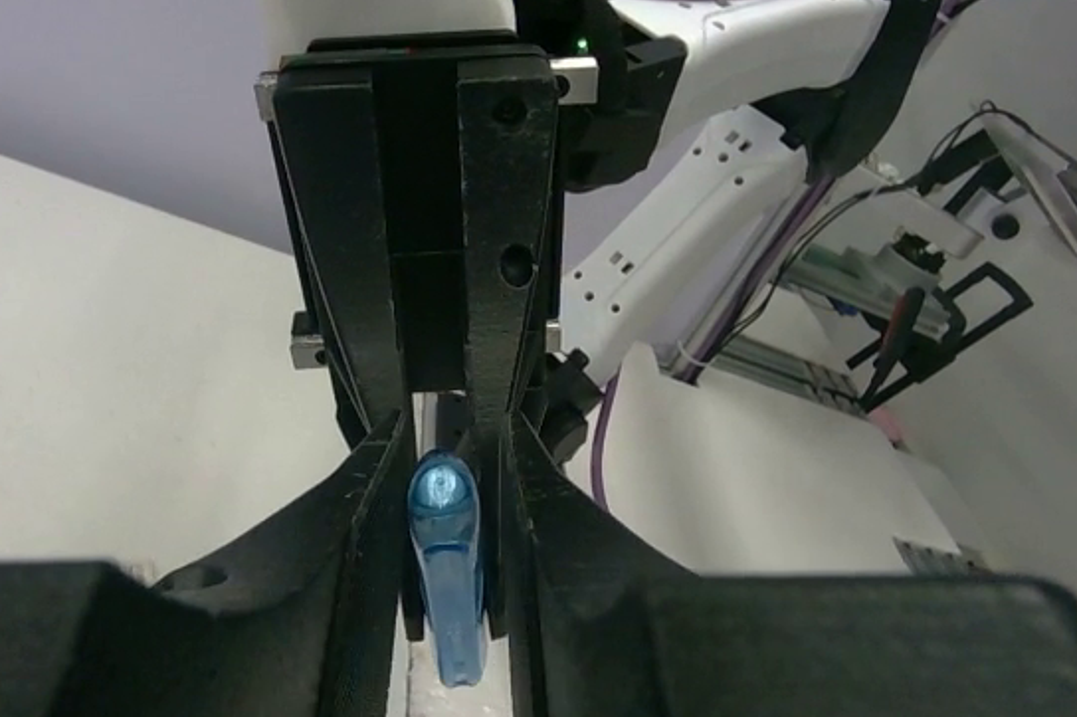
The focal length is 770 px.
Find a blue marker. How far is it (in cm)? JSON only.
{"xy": [444, 510], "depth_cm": 15.1}
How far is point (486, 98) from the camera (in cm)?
16.3
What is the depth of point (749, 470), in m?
0.768
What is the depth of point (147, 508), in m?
0.461
